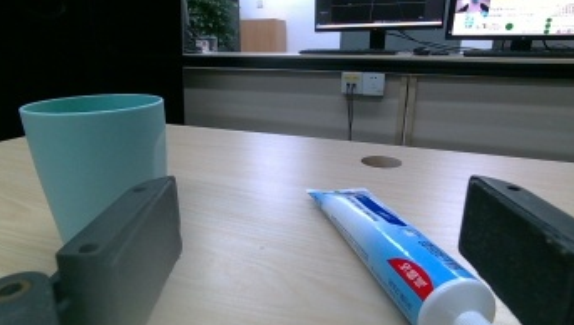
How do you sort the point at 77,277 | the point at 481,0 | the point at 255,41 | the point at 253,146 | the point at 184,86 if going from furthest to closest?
the point at 255,41 → the point at 184,86 → the point at 481,0 → the point at 253,146 → the point at 77,277

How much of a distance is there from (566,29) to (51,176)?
66.86 inches

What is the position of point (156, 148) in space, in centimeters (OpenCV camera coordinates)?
(-8.6, -0.9, 23.9)

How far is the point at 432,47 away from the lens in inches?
66.16

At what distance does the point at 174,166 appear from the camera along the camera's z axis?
0.432 meters

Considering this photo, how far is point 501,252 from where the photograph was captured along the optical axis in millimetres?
74

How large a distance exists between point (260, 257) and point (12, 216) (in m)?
0.223

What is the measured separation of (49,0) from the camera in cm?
126.8

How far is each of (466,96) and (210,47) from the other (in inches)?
50.88

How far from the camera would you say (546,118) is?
1.245 meters

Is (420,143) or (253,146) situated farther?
(420,143)

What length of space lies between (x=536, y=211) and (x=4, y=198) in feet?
1.380

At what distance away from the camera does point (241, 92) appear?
1.602 meters

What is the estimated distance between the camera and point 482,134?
133.6 centimetres

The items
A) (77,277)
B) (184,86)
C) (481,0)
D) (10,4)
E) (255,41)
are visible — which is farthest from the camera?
(255,41)

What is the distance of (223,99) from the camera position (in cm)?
164.3

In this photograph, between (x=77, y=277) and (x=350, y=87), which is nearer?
(x=77, y=277)

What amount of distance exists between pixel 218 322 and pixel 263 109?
144.3 cm

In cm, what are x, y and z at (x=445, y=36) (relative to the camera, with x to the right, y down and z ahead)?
(68.0, -54.0, 156.0)

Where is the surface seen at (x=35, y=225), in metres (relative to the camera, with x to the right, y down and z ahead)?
(-0.203, 0.051, 0.291)

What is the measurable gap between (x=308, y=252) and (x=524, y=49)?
1.653m

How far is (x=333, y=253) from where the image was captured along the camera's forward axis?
0.811 ft

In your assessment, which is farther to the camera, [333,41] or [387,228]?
[333,41]
